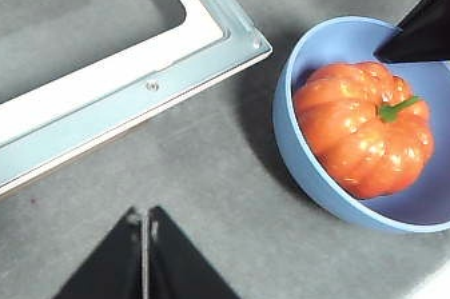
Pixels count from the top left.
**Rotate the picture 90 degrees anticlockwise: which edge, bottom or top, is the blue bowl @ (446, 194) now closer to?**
Top

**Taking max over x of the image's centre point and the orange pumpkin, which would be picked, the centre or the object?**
The object

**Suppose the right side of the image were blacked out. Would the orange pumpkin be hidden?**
Yes

